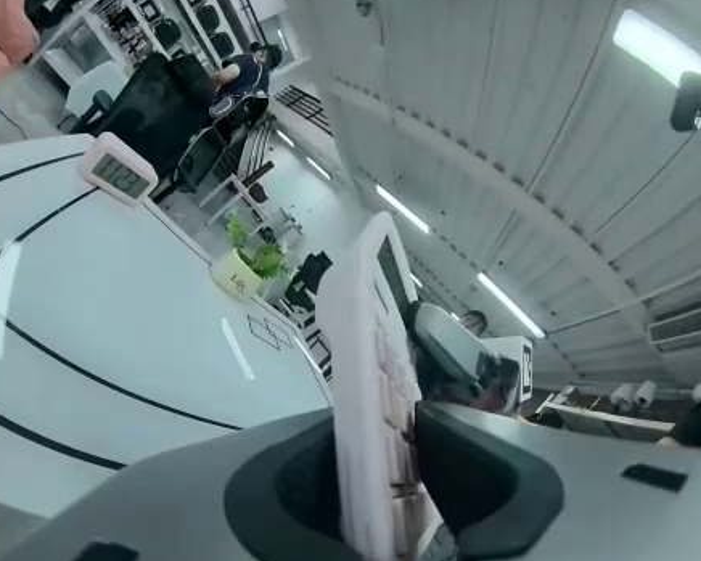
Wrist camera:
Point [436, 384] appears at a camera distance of 0.6 ft.
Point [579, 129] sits 3.6 ft from the camera.
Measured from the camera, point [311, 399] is 1.7 ft away.
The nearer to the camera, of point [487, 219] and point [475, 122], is point [475, 122].
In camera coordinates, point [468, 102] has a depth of 5.9 ft.
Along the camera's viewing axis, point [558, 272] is 7.2 ft out.
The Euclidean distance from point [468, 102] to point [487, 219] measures 4.9 ft.
